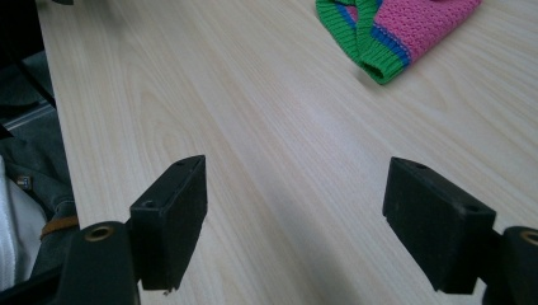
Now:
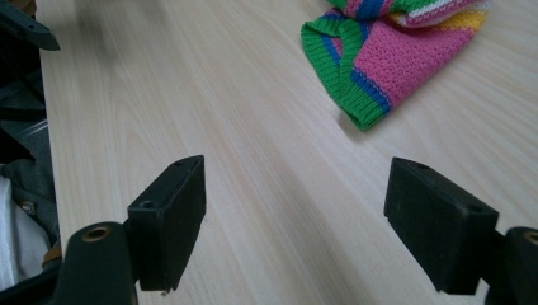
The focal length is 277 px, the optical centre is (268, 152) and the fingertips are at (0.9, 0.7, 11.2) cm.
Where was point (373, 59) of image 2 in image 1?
[393, 15]
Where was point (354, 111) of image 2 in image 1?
[376, 63]
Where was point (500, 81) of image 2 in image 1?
[508, 42]
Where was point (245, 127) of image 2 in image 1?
[265, 84]
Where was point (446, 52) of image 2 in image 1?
[458, 13]
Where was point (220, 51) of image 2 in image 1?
[234, 18]
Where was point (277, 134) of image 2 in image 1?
[298, 89]
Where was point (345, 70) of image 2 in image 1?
[362, 32]
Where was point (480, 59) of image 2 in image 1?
[487, 23]
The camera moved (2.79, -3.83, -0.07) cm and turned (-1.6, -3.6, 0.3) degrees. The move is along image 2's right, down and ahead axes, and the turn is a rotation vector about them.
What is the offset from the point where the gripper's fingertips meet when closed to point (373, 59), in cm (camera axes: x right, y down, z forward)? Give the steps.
Same point in image 1: (393, 15)
Lens distortion: small
With the camera's turn undone = (393, 15) rotated by (1.6, 3.6, -0.3) degrees = (416, 0)
Parallax in y = 0 - 59 = -59 px
Pixels from centre = 0 - 152 = -152 px
Depth = (focal length · move down - pixels from centre · move ahead) / parallax = (277 · (-3.83) - (-152) · (-0.07)) / (-59) = (-1060.91 - 10.64) / (-59) = -1071.55 / (-59) = 18.2 cm
Right of the camera = (x - centre x) · depth / focal length = (373 - 268) · 18.2 / 277 = 6.9 cm
Down from the camera = (y - centre y) · depth / focal length = (59 - 152) · 18.2 / 277 = -6.1 cm
Offset = (right, down, depth) - fingertips = (6.9, -6.1, 18.2) - (0.9, 0.7, 11.2) = (6.0, -6.8, 7.0) cm
Between the fingers? no
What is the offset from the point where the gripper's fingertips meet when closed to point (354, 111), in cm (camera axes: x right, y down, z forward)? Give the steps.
Same point in image 1: (376, 63)
Lens distortion: small
With the camera's turn undone = (376, 63) rotated by (1.6, 3.6, -0.3) degrees = (397, 51)
Parallax in y = 51 - 111 = -60 px
Pixels from centre = 51 - 152 = -101 px
Depth = (focal length · move down - pixels from centre · move ahead) / parallax = (277 · (-3.83) - (-101) · (-0.07)) / (-60) = (-1060.91 - 7.07) / (-60) = -1067.98 / (-60) = 17.8 cm
Right of the camera = (x - centre x) · depth / focal length = (354 - 268) · 17.8 / 277 = 5.5 cm
Down from the camera = (y - centre y) · depth / focal length = (111 - 152) · 17.8 / 277 = -2.6 cm
Offset = (right, down, depth) - fingertips = (5.5, -2.6, 17.8) - (0.9, 0.7, 11.2) = (4.6, -3.3, 6.6) cm
Between the fingers? no
